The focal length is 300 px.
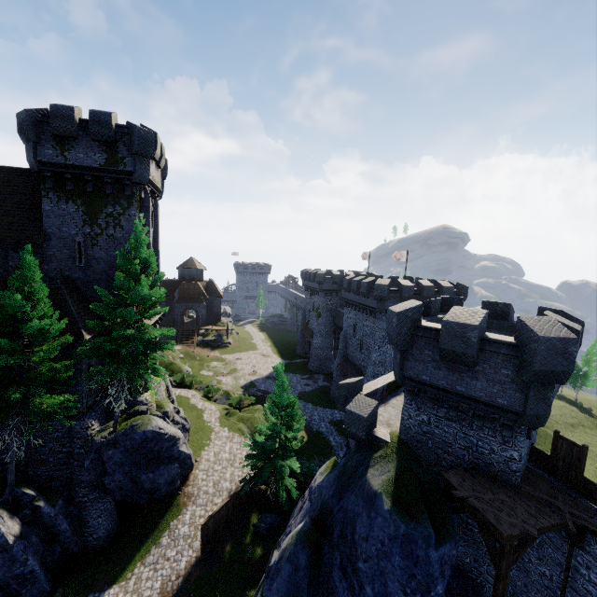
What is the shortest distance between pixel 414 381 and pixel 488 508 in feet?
17.0

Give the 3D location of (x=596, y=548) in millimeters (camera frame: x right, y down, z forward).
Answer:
(10320, 8672, 10336)

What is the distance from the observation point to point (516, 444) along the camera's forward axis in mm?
11766

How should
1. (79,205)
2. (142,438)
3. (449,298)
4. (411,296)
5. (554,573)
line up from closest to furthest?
1. (554,573)
2. (449,298)
3. (142,438)
4. (79,205)
5. (411,296)

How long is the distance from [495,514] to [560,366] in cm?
564

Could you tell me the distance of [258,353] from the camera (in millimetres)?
59188

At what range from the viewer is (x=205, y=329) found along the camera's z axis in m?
62.0

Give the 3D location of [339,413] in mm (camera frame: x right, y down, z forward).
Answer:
(5157, 14642, 37938)

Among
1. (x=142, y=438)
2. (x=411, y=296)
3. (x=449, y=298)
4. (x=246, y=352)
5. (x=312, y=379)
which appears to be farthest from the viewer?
(x=246, y=352)

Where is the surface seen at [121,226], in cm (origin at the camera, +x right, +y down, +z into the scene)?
(-1299, -531, 2194)

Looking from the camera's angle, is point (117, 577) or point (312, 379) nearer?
point (117, 577)

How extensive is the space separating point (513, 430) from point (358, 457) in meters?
7.43

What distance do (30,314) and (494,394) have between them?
893 inches

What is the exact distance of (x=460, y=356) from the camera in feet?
40.0

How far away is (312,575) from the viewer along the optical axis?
14195 mm

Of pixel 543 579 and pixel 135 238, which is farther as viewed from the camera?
pixel 135 238

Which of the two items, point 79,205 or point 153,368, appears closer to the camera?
point 153,368

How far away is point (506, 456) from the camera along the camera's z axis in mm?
12016

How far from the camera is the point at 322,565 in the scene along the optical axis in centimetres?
1419

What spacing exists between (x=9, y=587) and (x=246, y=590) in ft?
41.2

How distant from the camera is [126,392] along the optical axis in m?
18.2

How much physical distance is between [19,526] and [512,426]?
25468 millimetres

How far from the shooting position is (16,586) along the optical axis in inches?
625
